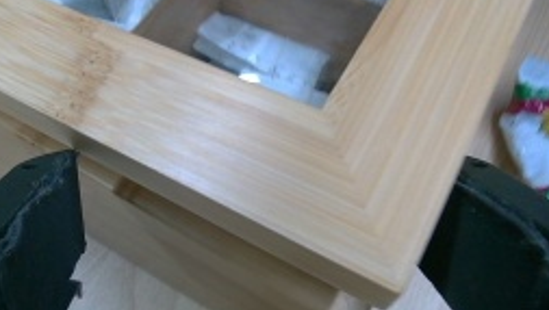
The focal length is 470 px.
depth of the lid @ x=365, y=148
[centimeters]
8.5 cm
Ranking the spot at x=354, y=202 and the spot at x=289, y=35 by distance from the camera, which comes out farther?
the spot at x=289, y=35
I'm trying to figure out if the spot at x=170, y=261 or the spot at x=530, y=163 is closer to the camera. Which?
the spot at x=170, y=261
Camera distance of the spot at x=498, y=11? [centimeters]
10.2 cm
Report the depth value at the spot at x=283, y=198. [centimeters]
7.9 cm
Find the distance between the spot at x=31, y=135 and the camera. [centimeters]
10.6 cm
